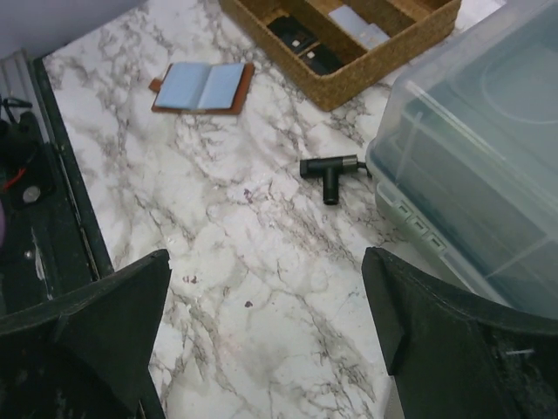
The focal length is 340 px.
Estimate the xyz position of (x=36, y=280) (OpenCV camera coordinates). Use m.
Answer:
(-0.344, 0.096, 0.473)

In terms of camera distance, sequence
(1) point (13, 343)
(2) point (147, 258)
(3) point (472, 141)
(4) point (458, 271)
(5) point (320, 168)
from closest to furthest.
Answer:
(1) point (13, 343)
(2) point (147, 258)
(3) point (472, 141)
(4) point (458, 271)
(5) point (320, 168)

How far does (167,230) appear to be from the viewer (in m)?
0.472

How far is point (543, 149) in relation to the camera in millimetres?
204

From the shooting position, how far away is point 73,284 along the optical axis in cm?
46.5

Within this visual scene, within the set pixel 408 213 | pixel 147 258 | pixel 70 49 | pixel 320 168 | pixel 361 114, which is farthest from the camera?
pixel 70 49

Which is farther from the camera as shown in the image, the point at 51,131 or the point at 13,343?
the point at 51,131

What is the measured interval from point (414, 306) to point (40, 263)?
0.545m

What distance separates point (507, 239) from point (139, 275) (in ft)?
0.756

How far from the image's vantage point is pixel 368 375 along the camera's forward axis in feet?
1.179

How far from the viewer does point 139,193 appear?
505 mm

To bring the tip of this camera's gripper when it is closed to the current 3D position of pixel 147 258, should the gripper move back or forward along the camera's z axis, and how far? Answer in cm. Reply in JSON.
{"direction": "back", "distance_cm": 1.8}

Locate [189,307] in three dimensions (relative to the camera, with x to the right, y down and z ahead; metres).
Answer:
(-0.114, 0.118, 0.423)

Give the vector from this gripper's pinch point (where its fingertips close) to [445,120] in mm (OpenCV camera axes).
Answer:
(116, -82, 80)

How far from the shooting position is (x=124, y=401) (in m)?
0.105

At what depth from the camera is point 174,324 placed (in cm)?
41.8

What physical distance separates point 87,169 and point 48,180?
0.064 metres

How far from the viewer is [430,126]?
0.237m

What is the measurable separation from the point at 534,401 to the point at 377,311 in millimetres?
84

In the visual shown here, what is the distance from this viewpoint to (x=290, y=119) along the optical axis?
51.1cm

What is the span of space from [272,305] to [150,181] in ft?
0.870

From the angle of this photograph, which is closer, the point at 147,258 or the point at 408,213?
the point at 147,258

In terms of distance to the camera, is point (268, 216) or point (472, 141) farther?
point (268, 216)

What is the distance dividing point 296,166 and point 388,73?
0.661ft

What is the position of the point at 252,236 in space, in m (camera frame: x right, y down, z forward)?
(-0.038, 0.031, 0.446)

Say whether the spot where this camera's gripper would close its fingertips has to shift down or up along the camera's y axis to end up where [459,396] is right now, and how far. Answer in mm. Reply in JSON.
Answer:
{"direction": "down", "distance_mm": 21}

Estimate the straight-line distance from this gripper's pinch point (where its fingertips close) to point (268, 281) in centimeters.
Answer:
27.8
